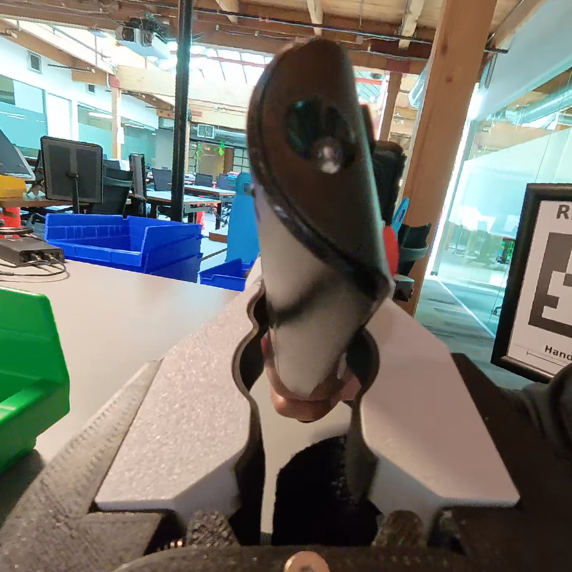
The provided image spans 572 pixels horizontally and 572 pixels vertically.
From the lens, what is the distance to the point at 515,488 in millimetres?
59

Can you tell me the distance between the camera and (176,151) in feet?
5.13

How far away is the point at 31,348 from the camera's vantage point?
239 millimetres

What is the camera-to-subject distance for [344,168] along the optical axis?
0.07 meters

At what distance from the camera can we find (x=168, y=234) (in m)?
0.85

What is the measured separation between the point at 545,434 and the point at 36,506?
0.36 m

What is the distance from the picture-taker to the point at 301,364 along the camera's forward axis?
117mm

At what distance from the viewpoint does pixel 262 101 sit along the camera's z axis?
0.07 m

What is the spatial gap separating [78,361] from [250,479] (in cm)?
35.1

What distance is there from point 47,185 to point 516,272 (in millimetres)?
2135

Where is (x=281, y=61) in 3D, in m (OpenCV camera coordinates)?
(-0.001, -0.040, 0.073)

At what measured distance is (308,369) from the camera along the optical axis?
11.8cm

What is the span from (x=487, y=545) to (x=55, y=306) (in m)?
0.54

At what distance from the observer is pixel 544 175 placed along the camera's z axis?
11.911 ft

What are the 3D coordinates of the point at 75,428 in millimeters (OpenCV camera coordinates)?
(-151, 104, 273)

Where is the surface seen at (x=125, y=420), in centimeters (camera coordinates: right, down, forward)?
(-3.3, 2.8, 7.8)
